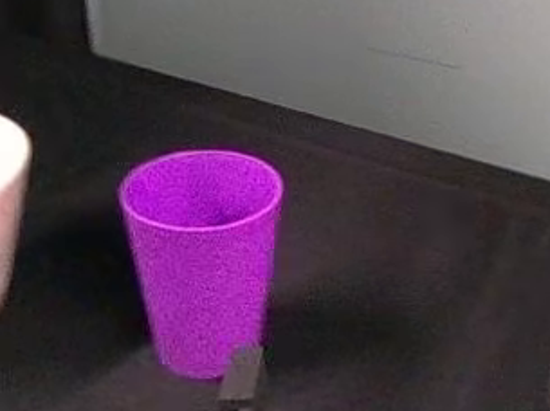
Query: 0.02 meters: is the cup at (202, 208) wider than that?
Result: yep
Query: How long is the cup at (202, 208) please (m)? Just the number.
Result: 0.097
